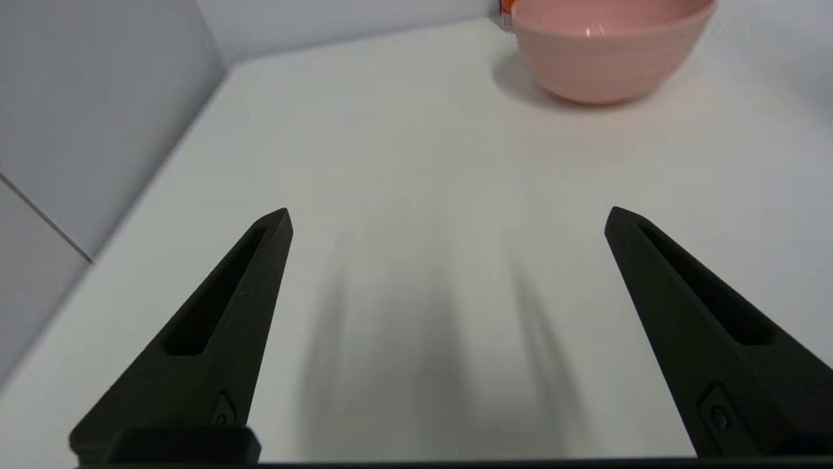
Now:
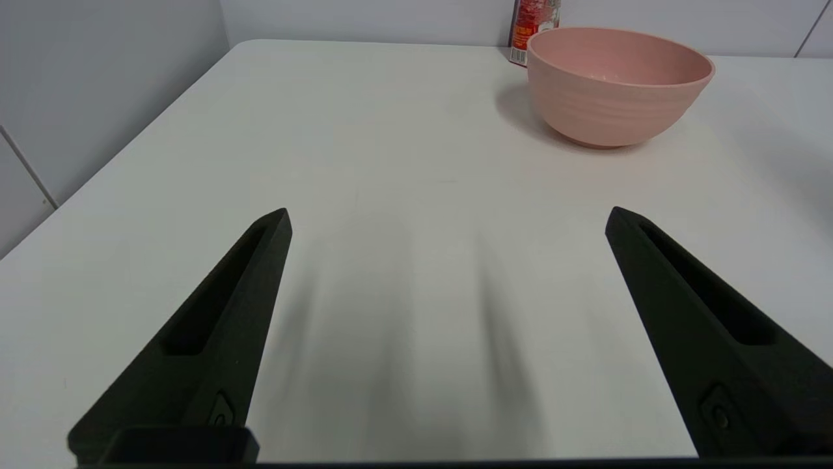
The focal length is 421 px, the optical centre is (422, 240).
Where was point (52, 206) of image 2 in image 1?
[86, 259]
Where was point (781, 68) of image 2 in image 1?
out of view
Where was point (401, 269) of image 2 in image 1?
[417, 266]
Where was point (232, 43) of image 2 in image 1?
[227, 65]
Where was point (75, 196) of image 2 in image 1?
[107, 245]
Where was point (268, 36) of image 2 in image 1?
[260, 52]
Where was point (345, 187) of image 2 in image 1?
[353, 192]
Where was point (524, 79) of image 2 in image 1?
[516, 48]
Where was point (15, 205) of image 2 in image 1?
[58, 264]
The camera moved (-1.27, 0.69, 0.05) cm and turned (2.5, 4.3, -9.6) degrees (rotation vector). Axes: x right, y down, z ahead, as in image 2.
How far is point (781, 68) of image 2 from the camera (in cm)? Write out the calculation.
Match in image 1: out of view, so can't triangulate
Depth by eye ≈ 55.1 cm
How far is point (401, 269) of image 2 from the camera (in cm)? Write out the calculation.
Match in image 1: (417, 266)
Lens distortion: small
Corrected for the turn = (417, 266) rotated by (-2.5, -4.3, 9.6) degrees = (380, 281)
Parallax in x = 380 - 401 = -21 px
Pixels from centre = 380 - 422 = -42 px
Depth = (focal length · move right - pixels from centre · move ahead) / parallax = (421 · (-1.27) - (-42) · 0.05) / (-21) = (-534.67 - (-2.1)) / (-21) = -532.57 / (-21) = 25.4 cm
